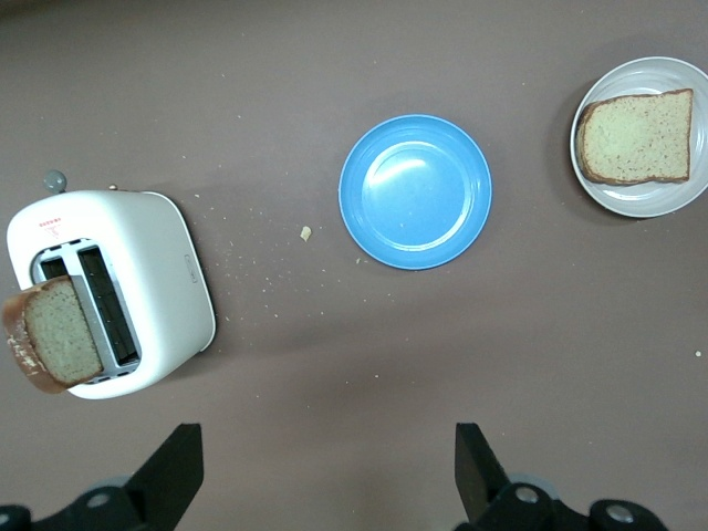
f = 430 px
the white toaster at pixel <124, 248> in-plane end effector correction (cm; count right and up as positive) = (-23.0, 6.0)
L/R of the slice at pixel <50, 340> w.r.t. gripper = left
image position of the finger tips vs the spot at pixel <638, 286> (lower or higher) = lower
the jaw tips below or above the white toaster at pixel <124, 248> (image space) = below
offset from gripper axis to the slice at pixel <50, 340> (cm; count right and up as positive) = (-27.8, -2.4)
